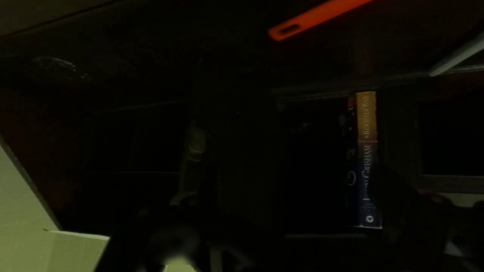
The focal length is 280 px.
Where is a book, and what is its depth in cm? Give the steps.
Pixel: (370, 217)
Edges: (364, 92), (370, 227)
Span in the image = √((370 − 364)² + (227 − 92)²) = 135 px
Real span ≈ 18.6 cm
Distance from the camera = focal length × real span ÷ span in the image = 280 × 18.6 ÷ 135 = 38.6 cm
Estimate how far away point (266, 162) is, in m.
0.421
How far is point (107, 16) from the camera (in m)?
0.301
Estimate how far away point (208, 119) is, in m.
0.343
